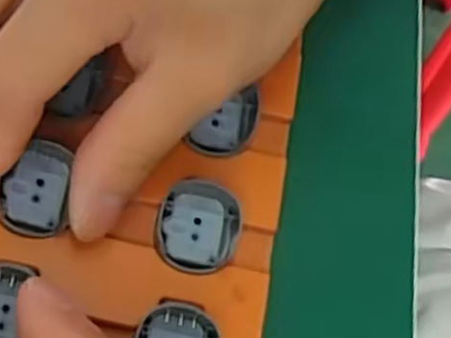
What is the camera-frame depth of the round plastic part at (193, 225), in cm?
23.5
